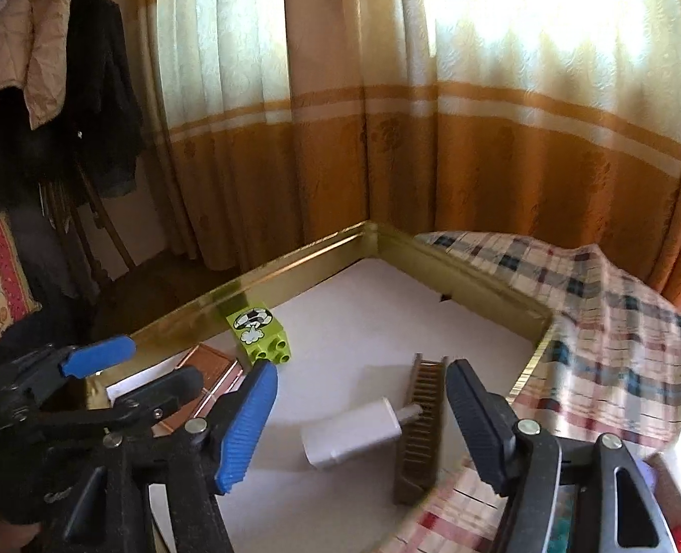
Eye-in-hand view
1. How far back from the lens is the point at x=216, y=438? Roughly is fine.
7 centimeters
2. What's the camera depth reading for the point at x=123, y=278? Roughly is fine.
136 centimeters
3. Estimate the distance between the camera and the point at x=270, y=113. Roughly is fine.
76 centimeters
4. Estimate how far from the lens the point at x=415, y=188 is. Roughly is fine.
64 centimeters
